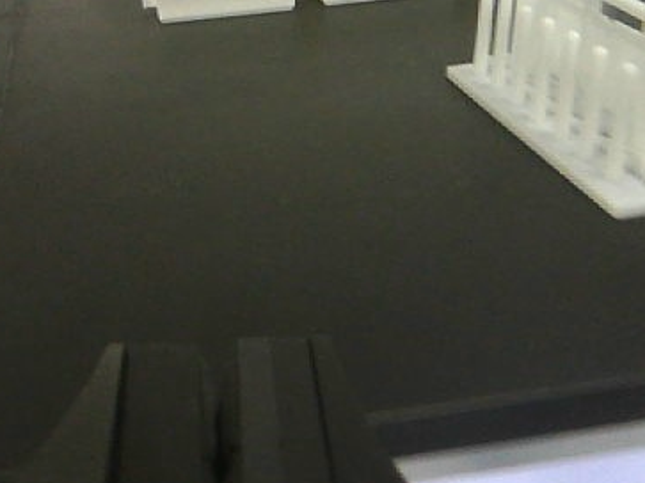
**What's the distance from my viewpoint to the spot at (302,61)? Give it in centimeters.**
Maybe 69.7cm.

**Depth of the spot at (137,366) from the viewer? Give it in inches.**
That's 4.2in.

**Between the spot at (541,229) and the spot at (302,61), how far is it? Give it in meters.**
Estimated: 0.291m.

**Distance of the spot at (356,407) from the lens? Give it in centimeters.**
The camera is 10.2cm from the spot at (356,407).

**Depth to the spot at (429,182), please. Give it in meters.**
It's about 0.521m away.

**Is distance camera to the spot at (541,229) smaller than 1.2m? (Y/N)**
Y

